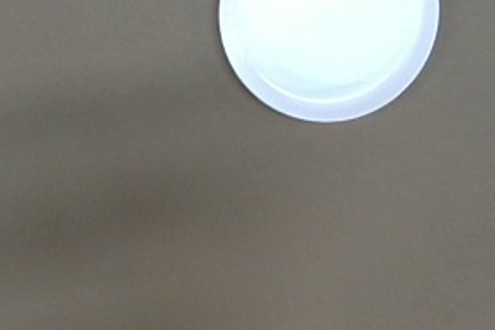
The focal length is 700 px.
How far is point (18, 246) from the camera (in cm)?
65.5
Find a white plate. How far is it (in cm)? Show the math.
Location: (328, 49)
Edges: (220, 11), (438, 11)
Span in pixels = 438 - 220 = 218 px
Real span: about 18.3 cm
Depth = focal length * real span / span in pixels = 700 * 18.3 / 218 = 58.8 cm
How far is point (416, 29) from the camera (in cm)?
59.4
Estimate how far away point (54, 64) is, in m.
0.62
